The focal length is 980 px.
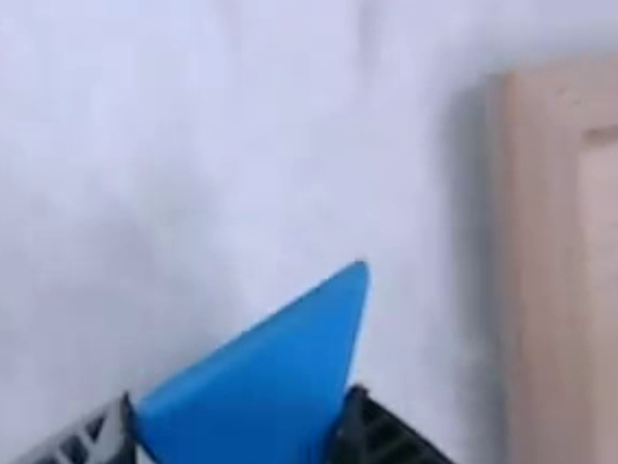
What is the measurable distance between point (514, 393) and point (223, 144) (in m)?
0.055

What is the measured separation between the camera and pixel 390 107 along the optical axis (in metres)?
0.140

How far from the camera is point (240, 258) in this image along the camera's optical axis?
0.456ft

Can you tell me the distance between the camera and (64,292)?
0.445 feet

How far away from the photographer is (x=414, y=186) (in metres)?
0.141

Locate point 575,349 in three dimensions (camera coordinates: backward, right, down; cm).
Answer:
(-14.6, 3.8, 1.7)

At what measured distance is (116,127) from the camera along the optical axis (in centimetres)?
13.4

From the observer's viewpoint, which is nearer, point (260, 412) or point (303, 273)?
point (260, 412)

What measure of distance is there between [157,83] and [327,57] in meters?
0.024

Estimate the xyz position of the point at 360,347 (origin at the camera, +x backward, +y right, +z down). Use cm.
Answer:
(-14.2, 0.7, 1.7)

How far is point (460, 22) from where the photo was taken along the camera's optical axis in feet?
0.458

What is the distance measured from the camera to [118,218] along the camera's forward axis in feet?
0.446

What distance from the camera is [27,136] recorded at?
133 millimetres

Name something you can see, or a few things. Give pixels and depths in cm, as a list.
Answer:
- tray [534,395]: 14.5 cm
- light-blue triangle [255,425]: 11.3 cm

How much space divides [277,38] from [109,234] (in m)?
0.036

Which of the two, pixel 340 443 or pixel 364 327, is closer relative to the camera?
pixel 340 443

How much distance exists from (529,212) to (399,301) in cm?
2.2
